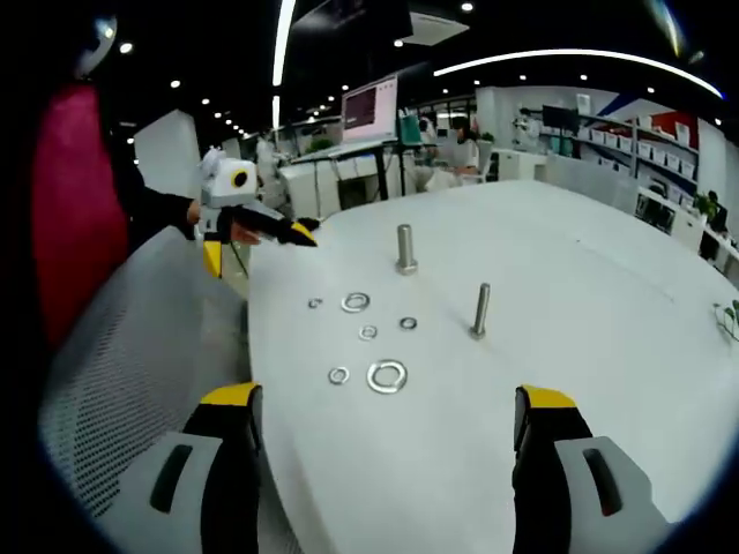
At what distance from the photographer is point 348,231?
0.503 metres

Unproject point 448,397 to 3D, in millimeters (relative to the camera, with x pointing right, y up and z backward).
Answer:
(56, -93, -176)

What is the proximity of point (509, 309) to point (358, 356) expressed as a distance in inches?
6.92

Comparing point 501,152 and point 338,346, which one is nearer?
point 338,346

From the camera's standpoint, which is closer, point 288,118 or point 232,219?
point 232,219

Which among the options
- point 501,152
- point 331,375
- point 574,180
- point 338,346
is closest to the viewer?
point 331,375

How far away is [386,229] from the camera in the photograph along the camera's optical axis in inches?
19.25

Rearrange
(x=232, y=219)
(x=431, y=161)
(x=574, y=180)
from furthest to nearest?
(x=431, y=161)
(x=574, y=180)
(x=232, y=219)

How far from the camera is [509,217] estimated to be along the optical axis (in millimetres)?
495

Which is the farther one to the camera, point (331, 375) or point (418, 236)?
point (418, 236)

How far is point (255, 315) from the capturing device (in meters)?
0.296

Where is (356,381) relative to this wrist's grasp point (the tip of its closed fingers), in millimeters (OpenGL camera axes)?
(-24, -25, -76)

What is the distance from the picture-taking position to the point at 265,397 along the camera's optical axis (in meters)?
0.190

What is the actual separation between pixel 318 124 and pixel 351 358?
5138mm

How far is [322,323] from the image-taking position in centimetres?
27.0

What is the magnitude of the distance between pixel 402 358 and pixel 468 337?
7.0 cm

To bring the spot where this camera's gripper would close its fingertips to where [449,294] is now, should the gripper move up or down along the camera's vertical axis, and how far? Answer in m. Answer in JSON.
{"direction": "up", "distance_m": 0.046}

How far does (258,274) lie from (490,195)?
669 mm

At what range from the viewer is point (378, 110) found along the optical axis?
706 mm

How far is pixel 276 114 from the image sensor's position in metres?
3.863

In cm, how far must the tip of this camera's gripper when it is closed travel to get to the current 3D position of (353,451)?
6.8

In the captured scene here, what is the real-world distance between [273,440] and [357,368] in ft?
0.331

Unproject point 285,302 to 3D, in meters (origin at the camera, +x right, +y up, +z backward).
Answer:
(-0.124, -0.028, -0.311)

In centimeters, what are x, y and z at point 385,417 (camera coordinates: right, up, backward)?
(0.5, -10.5, -16.9)

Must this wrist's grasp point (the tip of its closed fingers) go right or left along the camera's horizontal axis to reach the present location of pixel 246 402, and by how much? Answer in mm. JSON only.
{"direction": "left", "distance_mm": 57}

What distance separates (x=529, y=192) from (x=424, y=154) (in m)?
1.920

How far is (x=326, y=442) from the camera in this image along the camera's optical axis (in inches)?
6.05
